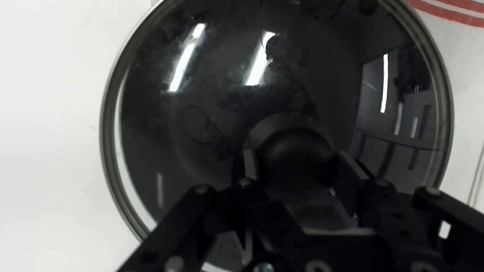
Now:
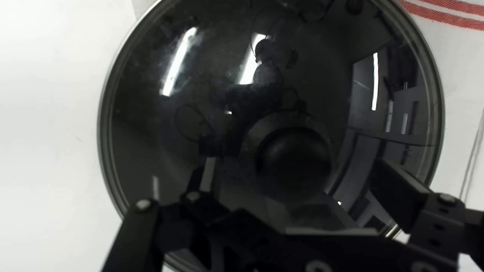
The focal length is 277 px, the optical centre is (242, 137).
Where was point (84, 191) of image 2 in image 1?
[93, 180]
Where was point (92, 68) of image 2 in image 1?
[105, 58]
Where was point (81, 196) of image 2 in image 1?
[90, 185]
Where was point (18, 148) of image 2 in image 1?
[30, 135]
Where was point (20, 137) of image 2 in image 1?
[33, 124]
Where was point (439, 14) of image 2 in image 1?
[449, 13]
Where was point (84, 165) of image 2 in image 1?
[94, 154]
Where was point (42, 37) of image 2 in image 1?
[58, 27]
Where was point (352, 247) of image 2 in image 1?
on the gripper
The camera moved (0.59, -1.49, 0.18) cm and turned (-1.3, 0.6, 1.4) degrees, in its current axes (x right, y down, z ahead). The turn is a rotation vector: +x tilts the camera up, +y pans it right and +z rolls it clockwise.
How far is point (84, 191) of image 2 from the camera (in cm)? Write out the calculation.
Match in image 1: (93, 180)
Lens distortion: small
With the camera's turn undone = (93, 180) rotated by (1.3, -0.6, -1.4) degrees = (91, 177)
Parallax in y = 177 - 191 = -14 px
Pixels from centre = 177 - 137 = 40 px
Depth = (focal length × move down - pixels from centre × move ahead) / parallax = (277 × (-1.49) - 40 × 0.18) / (-14) = (-412.73 - 7.2) / (-14) = -419.93 / (-14) = 30.0 cm
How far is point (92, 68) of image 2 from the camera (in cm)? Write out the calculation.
Match in image 1: (105, 58)
Lens distortion: small
With the camera's turn undone = (105, 58) rotated by (1.3, -0.6, -1.4) degrees = (98, 54)
Parallax in y = 54 - 68 = -14 px
Pixels from centre = 54 - 137 = -83 px
Depth = (focal length × move down - pixels from centre × move ahead) / parallax = (277 × (-1.49) - (-83) × 0.18) / (-14) = (-412.73 - (-14.94)) / (-14) = -397.79 / (-14) = 28.4 cm
